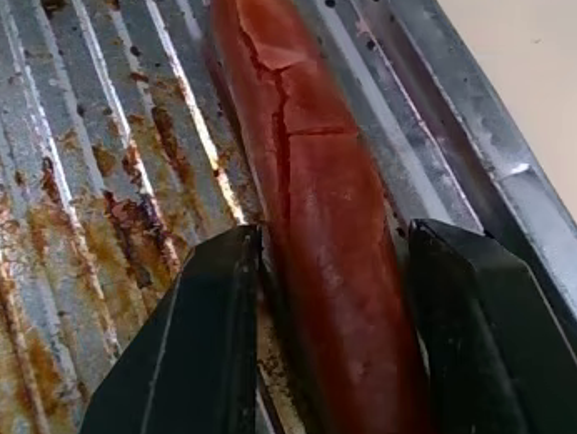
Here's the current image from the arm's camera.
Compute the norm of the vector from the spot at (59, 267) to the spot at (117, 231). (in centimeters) 1.1
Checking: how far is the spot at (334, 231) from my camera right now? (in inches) 3.6
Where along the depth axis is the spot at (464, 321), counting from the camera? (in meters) 0.073
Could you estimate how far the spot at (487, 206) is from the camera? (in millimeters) 114
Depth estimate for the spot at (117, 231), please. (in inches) 4.4
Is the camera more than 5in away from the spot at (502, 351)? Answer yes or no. No.
